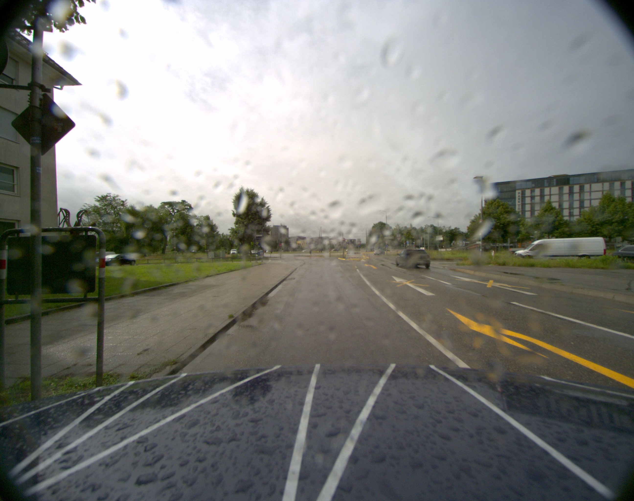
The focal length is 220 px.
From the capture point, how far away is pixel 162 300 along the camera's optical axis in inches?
287

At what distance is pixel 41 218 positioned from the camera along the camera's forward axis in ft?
40.0

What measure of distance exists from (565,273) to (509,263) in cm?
378

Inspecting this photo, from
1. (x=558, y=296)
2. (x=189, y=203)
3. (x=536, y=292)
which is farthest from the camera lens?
(x=189, y=203)

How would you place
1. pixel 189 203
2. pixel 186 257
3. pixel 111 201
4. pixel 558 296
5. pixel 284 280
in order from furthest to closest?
pixel 189 203, pixel 111 201, pixel 186 257, pixel 284 280, pixel 558 296

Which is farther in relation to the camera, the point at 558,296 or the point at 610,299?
the point at 558,296

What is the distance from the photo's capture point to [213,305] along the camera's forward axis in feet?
21.7

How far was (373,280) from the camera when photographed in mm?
11795

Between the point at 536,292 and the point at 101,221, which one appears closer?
the point at 536,292

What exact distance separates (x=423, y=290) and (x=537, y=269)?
1284cm

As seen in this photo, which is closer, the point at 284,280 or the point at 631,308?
the point at 631,308

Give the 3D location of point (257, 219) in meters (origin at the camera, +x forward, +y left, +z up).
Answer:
(35.81, 9.81, 5.33)

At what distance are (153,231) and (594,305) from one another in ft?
176

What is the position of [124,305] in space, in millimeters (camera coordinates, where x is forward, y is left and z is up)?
(6563, 5714, -1532)

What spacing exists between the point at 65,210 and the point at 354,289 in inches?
832

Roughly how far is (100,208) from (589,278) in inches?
2578

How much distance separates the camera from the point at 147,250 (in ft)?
146

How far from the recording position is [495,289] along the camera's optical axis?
889 centimetres

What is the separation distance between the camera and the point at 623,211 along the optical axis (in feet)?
148

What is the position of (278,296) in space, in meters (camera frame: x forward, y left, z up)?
(8.39, 1.50, -1.62)

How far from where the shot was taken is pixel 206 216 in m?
59.0

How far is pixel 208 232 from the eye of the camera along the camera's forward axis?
197ft

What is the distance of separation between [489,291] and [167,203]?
2355 inches
